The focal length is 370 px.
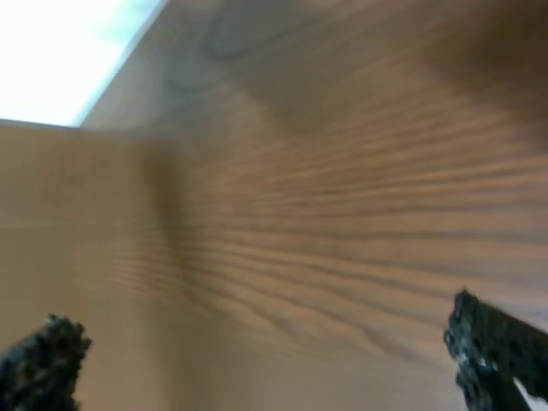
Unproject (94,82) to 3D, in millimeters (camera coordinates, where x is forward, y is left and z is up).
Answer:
(612, 308, 211)

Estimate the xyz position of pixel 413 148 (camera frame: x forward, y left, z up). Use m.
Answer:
(0.188, -0.069, 0.028)

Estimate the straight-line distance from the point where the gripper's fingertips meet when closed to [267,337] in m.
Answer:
0.191

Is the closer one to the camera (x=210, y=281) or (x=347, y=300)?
(x=347, y=300)

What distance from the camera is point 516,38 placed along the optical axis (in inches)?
6.10

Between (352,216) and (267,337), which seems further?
(267,337)

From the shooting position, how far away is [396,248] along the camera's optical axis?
19.6 centimetres

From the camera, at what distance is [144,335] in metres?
0.462

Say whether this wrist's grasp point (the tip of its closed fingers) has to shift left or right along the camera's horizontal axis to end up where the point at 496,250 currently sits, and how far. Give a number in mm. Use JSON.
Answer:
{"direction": "right", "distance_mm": 99}

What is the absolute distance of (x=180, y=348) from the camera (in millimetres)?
385

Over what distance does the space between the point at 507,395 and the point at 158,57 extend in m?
0.457

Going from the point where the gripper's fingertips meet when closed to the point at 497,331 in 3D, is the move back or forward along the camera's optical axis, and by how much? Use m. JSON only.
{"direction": "back", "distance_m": 0.017}

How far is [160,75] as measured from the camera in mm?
426

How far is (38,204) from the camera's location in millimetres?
757

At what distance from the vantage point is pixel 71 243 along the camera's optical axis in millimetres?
791

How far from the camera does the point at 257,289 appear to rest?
0.935 feet

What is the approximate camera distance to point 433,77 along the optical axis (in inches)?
7.12

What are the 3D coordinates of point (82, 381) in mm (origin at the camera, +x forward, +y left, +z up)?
(718, 385, -355)

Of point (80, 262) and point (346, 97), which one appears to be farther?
point (80, 262)

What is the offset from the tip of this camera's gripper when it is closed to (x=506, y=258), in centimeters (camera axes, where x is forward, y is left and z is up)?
(6.3, -10.2, 1.2)

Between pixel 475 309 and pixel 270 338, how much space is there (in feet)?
0.681

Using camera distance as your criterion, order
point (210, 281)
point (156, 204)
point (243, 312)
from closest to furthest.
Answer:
point (243, 312) → point (210, 281) → point (156, 204)

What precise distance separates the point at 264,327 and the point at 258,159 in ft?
0.416

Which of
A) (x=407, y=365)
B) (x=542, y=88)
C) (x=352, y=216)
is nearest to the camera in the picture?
(x=542, y=88)

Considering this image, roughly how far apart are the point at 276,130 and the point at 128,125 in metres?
0.325

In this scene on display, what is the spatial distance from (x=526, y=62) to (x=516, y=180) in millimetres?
47

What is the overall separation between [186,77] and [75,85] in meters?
0.357
